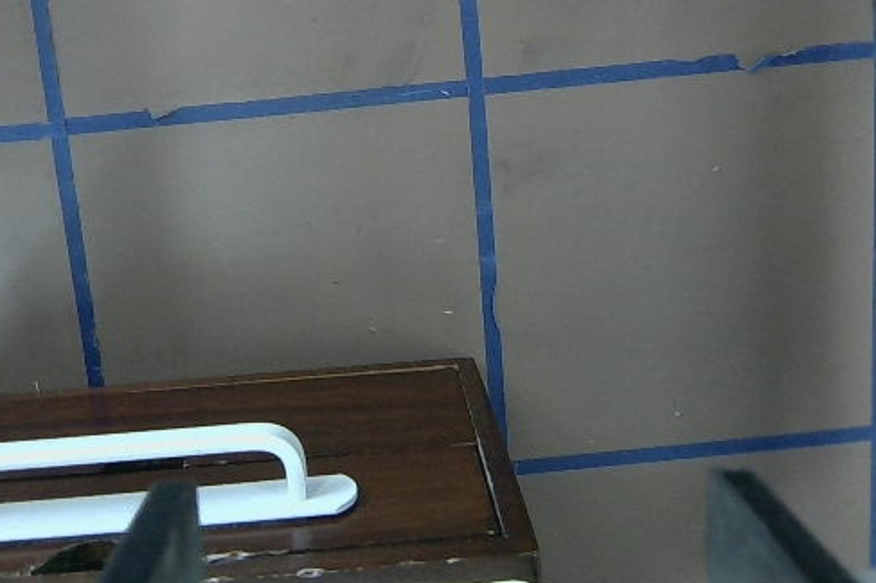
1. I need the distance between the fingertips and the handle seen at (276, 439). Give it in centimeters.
approx. 19.6 centimeters
